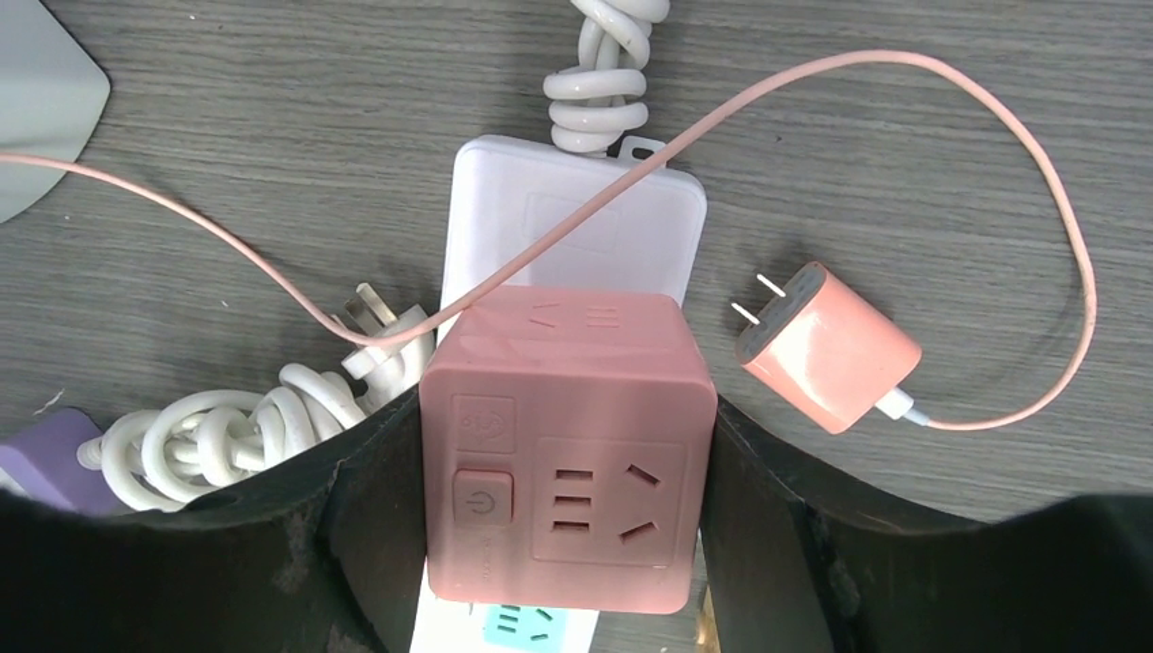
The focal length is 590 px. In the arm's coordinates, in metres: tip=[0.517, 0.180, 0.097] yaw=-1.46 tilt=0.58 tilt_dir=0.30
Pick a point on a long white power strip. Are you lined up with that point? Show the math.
Long white power strip: at (522, 182)
Where the gripper would land: (567, 394)
Gap right in the image ≈ -0.020 m
Gap up in the image ≈ 0.049 m
Image right, in the arm's axes = (cos(yaw), sin(yaw)) = (cos(-1.46), sin(-1.46)) = (0.111, -0.994)
Image up, in the arm's axes = (-sin(yaw), cos(yaw)) = (0.994, 0.111)
Move = gap right · image right + gap up · image up = -0.020 · (0.111, -0.994) + 0.049 · (0.994, 0.111) = (0.046, 0.025) m
Target = tip + move = (0.517, 0.180) + (0.046, 0.025) = (0.563, 0.205) m
Length of the move = √(0.046² + 0.025²) = 0.052 m
Lined up (within 0.02 m)? 0.052 ≥ 0.02, so no
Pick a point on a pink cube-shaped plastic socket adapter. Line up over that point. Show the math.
Pink cube-shaped plastic socket adapter: at (570, 393)
Where the gripper would land: (567, 394)
Gap right in the image ≈ 0.006 m
Gap up in the image ≈ 0.016 m
Image right, in the arm's axes = (cos(yaw), sin(yaw)) = (cos(-1.46), sin(-1.46)) = (0.111, -0.994)
Image up, in the arm's axes = (-sin(yaw), cos(yaw)) = (0.994, 0.111)
Move = gap right · image right + gap up · image up = 0.006 · (0.111, -0.994) + 0.016 · (0.994, 0.111) = (0.017, -0.004) m
Target = tip + move = (0.517, 0.180) + (0.017, -0.004) = (0.534, 0.176) m
Length of the move = √(0.017² + (-0.004)²) = 0.017 m
Already lined up (within 0.02 m)? 0.017 < 0.02, so yes
